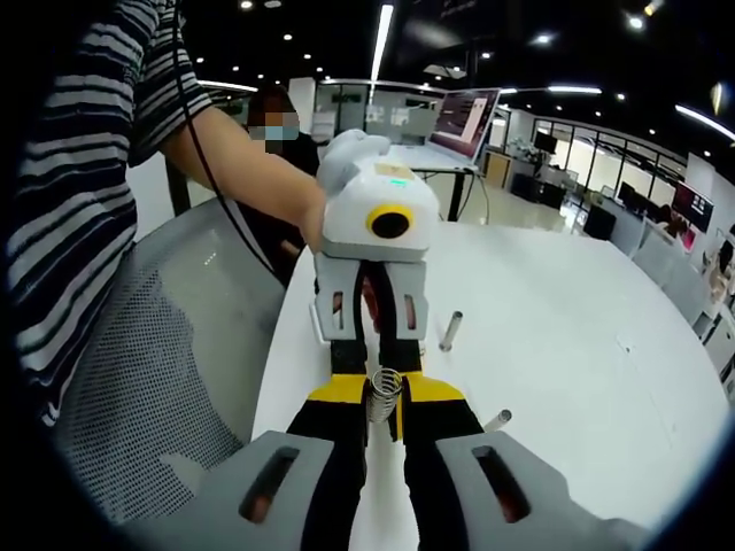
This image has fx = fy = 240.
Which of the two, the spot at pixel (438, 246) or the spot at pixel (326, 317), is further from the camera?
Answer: That would be the spot at pixel (438, 246).
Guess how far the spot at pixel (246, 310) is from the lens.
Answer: 0.274 metres, roughly.
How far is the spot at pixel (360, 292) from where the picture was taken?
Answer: The spot at pixel (360, 292) sits about 0.168 metres away.
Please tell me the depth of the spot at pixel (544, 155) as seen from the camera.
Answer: Estimated at 3.499 metres.
